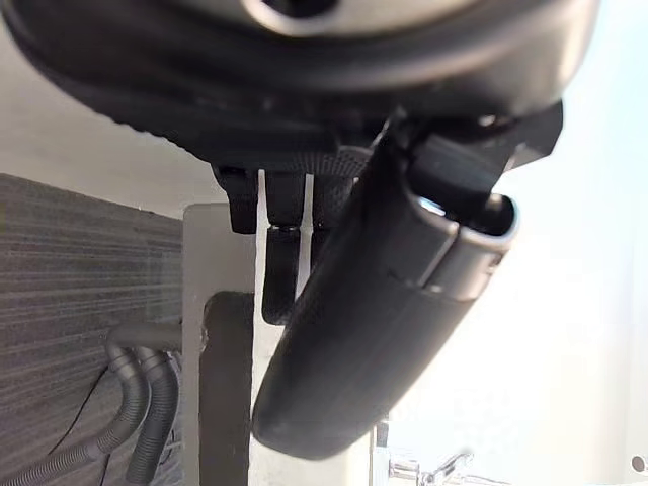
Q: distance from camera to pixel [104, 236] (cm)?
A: 84.9
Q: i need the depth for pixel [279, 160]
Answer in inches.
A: 2.9
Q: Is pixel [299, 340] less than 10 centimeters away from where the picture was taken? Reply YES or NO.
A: YES.
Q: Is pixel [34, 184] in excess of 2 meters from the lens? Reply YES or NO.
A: NO.
